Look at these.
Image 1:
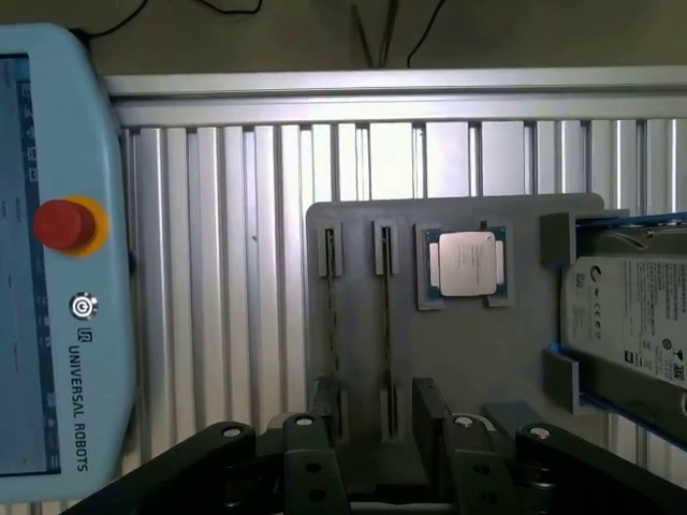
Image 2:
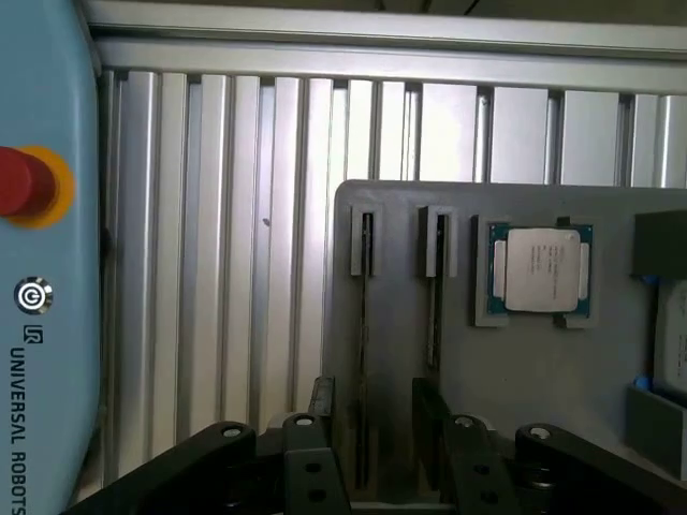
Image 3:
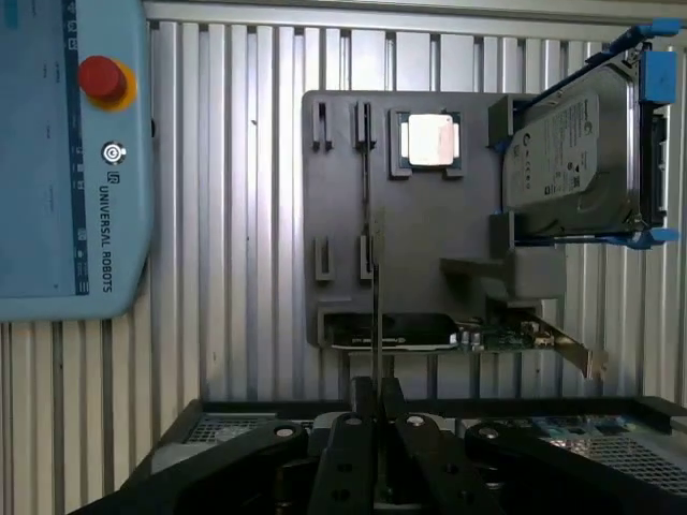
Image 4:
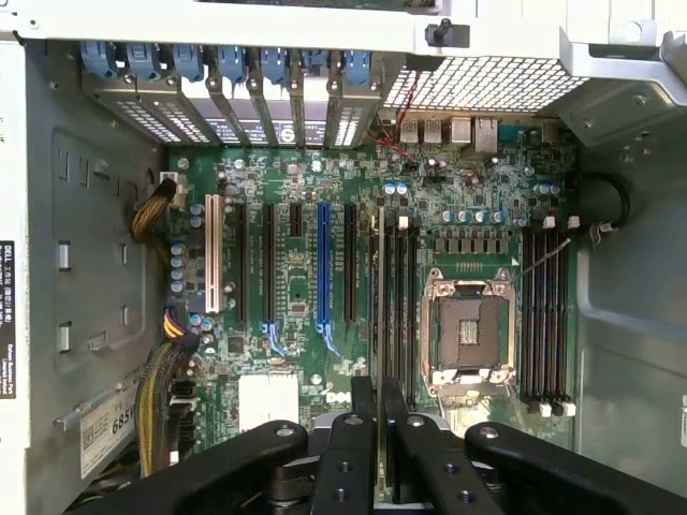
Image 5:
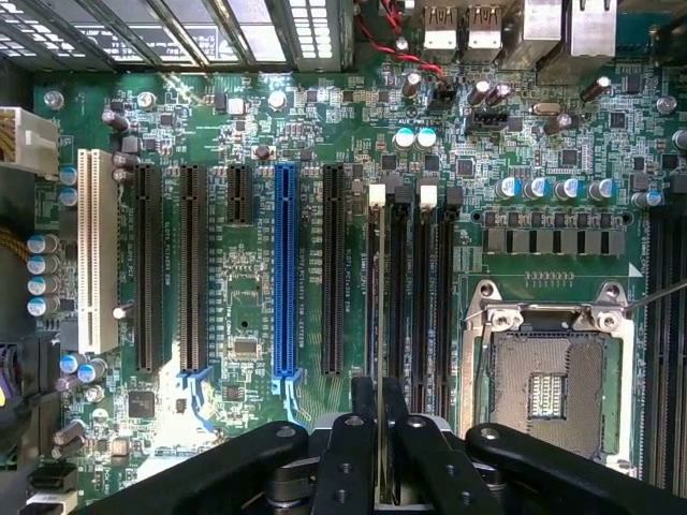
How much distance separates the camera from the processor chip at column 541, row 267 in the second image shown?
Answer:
That's 213 millimetres.
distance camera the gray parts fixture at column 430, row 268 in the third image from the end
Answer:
Approximately 363 millimetres.
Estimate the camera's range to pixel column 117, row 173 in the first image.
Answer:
It's 262 millimetres away.
